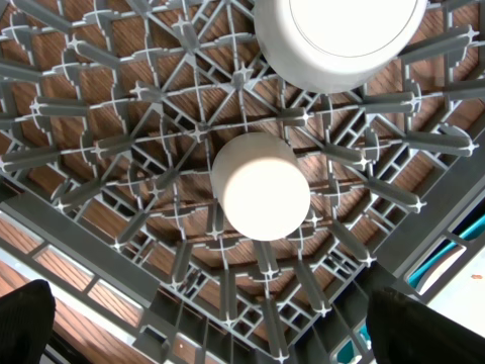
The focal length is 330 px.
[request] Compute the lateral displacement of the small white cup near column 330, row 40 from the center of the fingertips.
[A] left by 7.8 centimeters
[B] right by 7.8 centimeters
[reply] B
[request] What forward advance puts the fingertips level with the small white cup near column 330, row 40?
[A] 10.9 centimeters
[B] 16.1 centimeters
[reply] B
